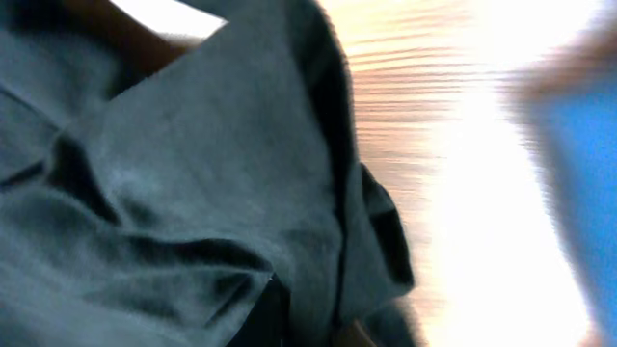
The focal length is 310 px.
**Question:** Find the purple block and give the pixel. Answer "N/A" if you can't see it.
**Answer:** N/A

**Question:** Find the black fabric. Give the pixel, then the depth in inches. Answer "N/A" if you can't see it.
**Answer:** (194, 164), 5.0 inches

